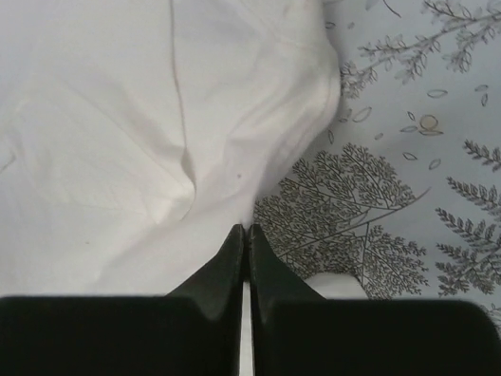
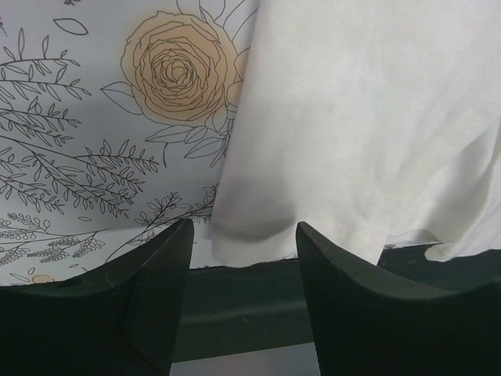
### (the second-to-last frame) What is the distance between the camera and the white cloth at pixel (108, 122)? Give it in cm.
27.3 centimeters

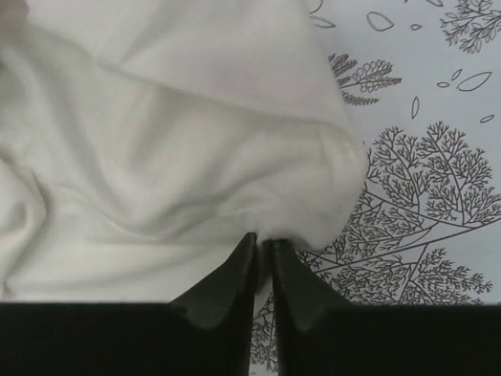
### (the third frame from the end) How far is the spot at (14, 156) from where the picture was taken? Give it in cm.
35.7 centimeters

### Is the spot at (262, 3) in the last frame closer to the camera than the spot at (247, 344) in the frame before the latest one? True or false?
True

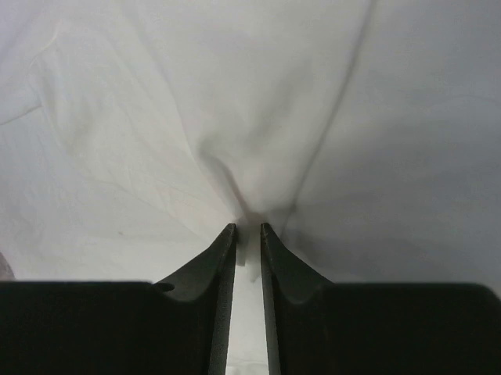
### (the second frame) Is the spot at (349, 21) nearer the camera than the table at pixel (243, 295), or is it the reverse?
The spot at (349, 21)

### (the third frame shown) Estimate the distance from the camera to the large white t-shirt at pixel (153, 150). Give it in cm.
14.6 centimeters

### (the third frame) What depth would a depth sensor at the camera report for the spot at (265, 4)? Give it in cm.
12.6 centimeters

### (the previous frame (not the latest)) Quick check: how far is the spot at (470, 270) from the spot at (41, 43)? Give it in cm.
18.5 centimeters

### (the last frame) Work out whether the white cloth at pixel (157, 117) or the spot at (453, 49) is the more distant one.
The white cloth at pixel (157, 117)

